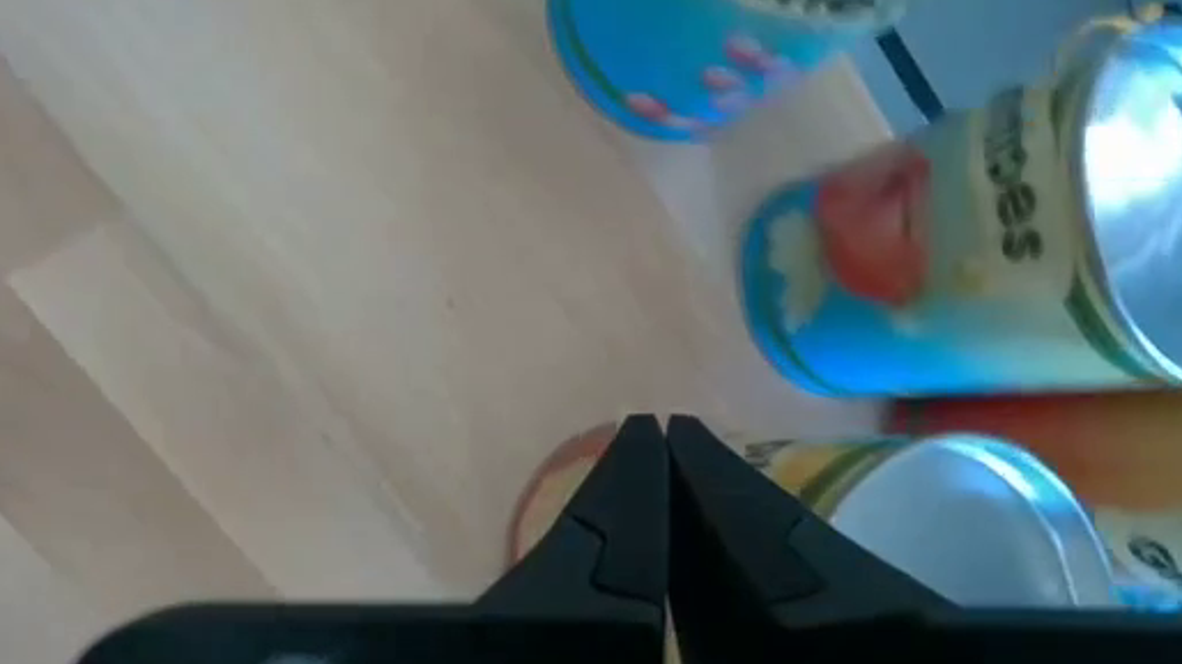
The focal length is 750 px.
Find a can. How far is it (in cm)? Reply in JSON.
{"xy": [1052, 246], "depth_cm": 13.3}
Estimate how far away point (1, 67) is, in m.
0.15
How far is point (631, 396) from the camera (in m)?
0.20
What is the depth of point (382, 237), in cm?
17.5
